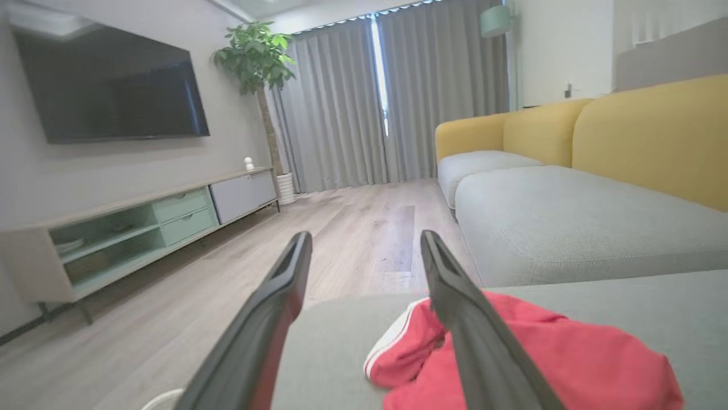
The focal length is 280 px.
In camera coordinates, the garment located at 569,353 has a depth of 22.4 cm.
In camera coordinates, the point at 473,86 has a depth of 324.6 cm.
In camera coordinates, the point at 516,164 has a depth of 164.5 cm.
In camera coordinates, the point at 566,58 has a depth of 191.2 cm.
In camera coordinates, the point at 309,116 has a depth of 367.5 cm.
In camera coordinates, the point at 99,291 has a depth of 159.4 cm.
